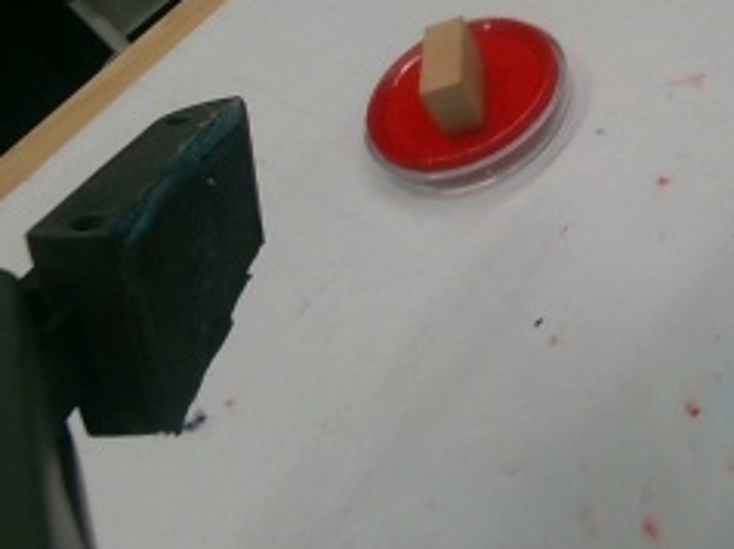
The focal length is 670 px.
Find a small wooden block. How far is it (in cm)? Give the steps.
Pixel: (448, 50)
Edges: (451, 20), (451, 134)
Span in pixels = 134 − 20 = 114 px
Real span ≈ 4.1 cm
Distance = focal length × real span ÷ span in pixels = 670 × 4.1 ÷ 114 = 24.1 cm
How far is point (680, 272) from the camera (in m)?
0.19
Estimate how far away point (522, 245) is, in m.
0.21
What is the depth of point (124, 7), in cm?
155.1
